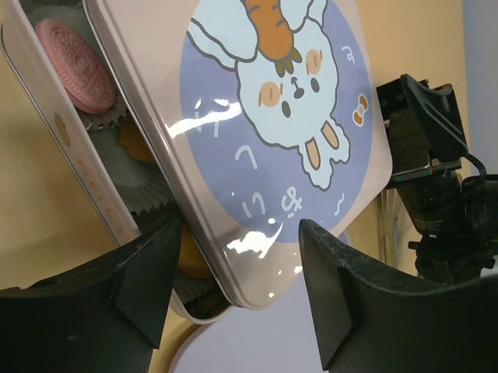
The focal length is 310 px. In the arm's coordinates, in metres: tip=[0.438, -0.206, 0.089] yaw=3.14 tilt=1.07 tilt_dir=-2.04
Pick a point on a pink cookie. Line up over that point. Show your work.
Pink cookie: at (76, 54)
Where the gripper would land: (236, 223)
Gap right in the picture ≈ -0.066 m
Gap up in the picture ≈ 0.077 m
Picture right, in the arm's axes = (cos(yaw), sin(yaw)) = (cos(3.14), sin(3.14)) = (-1.000, 0.002)
Picture up, in the arm's axes = (-sin(yaw), cos(yaw)) = (-0.002, -1.000)
Move = gap right × picture right + gap up × picture up = -0.066 × (-1.000, 0.002) + 0.077 × (-0.002, -1.000) = (0.066, -0.077) m
Goal = tip + move = (0.438, -0.206) + (0.066, -0.077) = (0.504, -0.283) m
Length of the move = √(0.066² + (-0.077)²) = 0.101 m
Lined up before the move (within 0.02 m)? 0.101 ≥ 0.02, so no
